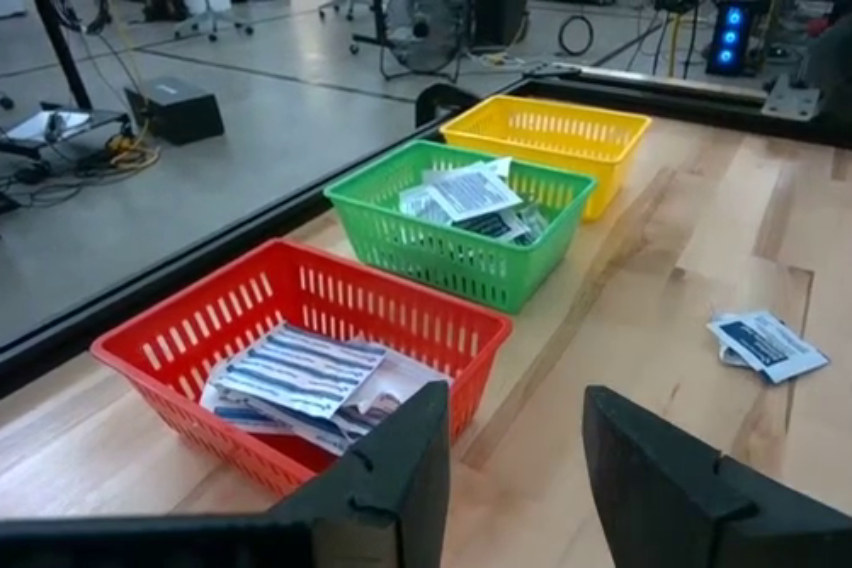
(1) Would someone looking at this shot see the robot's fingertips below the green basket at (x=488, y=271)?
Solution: yes
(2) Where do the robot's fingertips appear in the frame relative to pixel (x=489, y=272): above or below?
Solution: below
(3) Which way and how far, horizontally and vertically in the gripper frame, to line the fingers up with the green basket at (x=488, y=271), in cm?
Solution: left by 0.1 centimetres, down by 3.4 centimetres
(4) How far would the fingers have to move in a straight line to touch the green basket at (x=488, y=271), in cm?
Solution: 22.1 centimetres
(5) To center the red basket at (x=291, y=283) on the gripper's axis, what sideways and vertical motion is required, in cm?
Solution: left by 11.3 centimetres, down by 3.6 centimetres
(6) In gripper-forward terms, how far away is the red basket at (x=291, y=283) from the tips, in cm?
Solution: 20.1 centimetres
